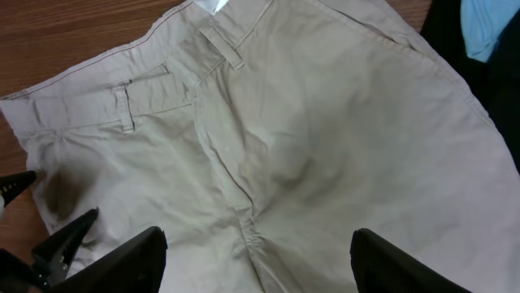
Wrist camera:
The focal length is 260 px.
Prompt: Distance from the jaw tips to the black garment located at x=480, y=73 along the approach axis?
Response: 164 millimetres.

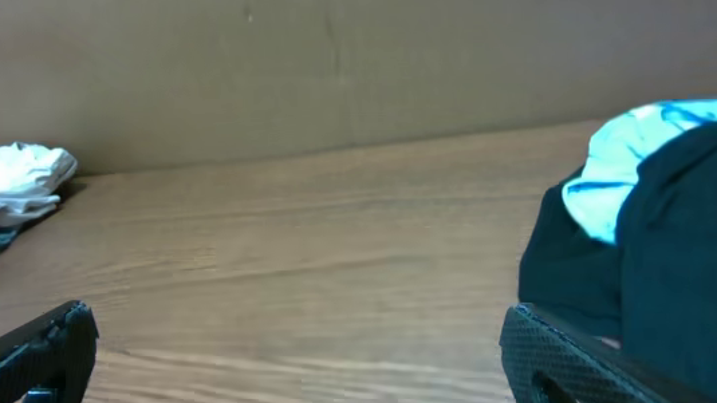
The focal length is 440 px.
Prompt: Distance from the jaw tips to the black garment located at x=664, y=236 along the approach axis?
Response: 193 millimetres.

